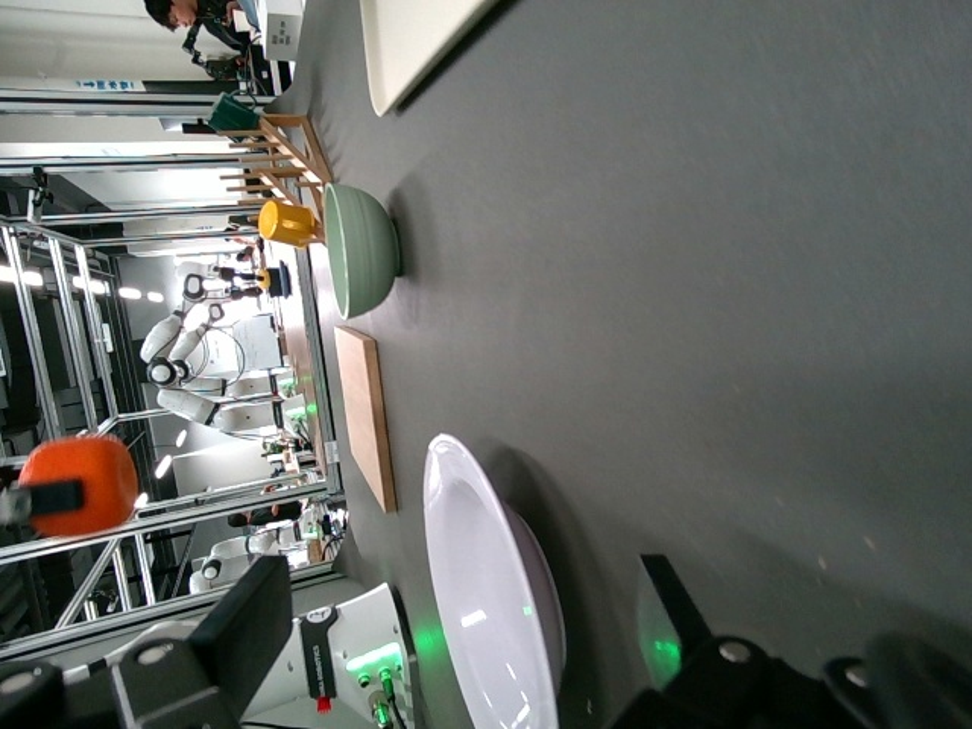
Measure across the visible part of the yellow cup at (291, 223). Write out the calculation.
Actual size ≈ 9.6 cm
Edges: (259, 217), (315, 229)
Apparent size = sqrt((315 - 259)^2 + (229 - 217)^2) = 57 px
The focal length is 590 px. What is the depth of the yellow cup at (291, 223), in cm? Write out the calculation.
Distance = focal length * actual size / apparent size = 590 * 9.6 / 57 = 99.4 cm
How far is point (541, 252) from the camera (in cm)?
29.0
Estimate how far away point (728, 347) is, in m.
0.182
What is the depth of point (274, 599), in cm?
14.0
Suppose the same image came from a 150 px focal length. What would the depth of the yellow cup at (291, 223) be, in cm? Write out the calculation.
Distance = focal length * actual size / apparent size = 150 * 9.6 / 57 = 25.3 cm
